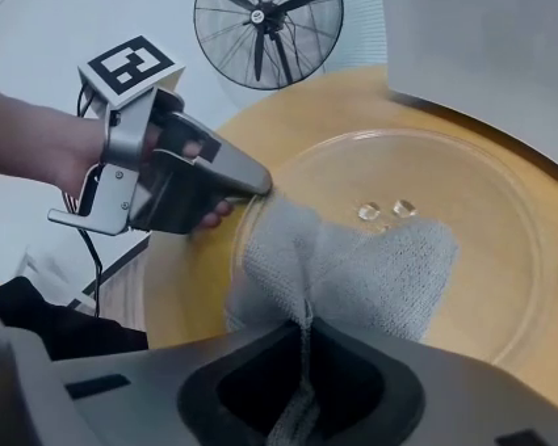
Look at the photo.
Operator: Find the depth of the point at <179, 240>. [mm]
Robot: It's roughly 219 mm from the lens.
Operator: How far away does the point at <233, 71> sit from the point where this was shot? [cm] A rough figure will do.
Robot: Somewhere near 96 cm.
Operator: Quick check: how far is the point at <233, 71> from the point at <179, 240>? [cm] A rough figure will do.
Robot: About 115 cm, straight-line.
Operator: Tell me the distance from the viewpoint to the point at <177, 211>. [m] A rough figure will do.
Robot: About 0.18 m.
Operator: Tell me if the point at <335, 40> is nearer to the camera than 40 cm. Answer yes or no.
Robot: No.
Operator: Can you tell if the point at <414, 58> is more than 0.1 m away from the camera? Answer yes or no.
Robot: Yes.
